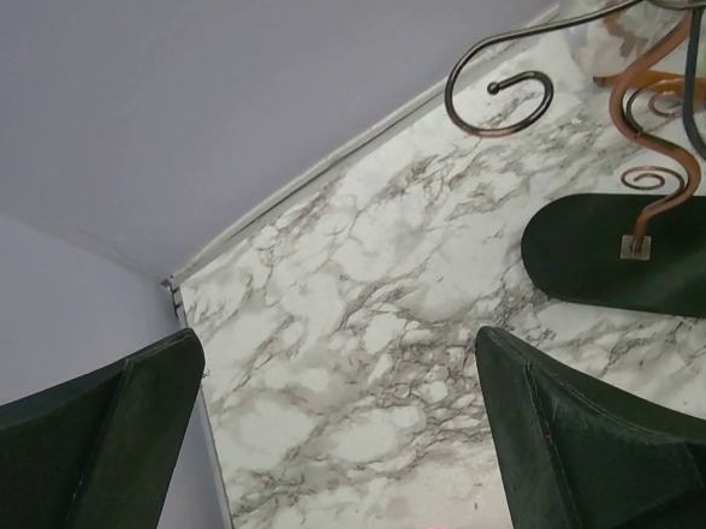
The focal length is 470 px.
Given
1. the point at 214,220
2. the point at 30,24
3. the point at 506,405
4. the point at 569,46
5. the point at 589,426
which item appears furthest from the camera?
the point at 214,220

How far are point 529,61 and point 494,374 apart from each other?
607 millimetres

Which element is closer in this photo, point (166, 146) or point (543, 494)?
point (543, 494)

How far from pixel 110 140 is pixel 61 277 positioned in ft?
0.620

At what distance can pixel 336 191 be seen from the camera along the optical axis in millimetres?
681

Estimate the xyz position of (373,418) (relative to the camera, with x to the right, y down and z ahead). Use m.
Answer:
(0.023, 0.173, 0.523)

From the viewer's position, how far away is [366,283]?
59.7 centimetres

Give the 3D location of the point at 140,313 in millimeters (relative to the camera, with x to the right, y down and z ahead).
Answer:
(-316, 72, 699)

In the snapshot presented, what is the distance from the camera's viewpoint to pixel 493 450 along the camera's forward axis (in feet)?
1.500

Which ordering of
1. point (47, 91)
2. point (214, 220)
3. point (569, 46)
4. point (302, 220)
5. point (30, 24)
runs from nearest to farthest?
1. point (30, 24)
2. point (47, 91)
3. point (569, 46)
4. point (302, 220)
5. point (214, 220)

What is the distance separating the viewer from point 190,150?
0.625 meters

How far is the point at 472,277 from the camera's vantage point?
53.8 centimetres

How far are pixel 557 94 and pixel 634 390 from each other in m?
0.364

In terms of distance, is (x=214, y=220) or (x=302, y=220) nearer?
(x=302, y=220)

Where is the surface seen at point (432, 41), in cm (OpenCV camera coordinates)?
(10.5, -29.5, 62.9)

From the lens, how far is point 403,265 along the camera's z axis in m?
0.585

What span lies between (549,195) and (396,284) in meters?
0.204

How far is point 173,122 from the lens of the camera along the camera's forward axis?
58.6cm

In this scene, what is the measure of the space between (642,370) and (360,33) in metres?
0.489

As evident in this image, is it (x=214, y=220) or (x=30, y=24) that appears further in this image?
(x=214, y=220)

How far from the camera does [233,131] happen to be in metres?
0.626

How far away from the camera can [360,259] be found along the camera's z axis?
617 mm

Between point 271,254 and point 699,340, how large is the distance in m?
0.518
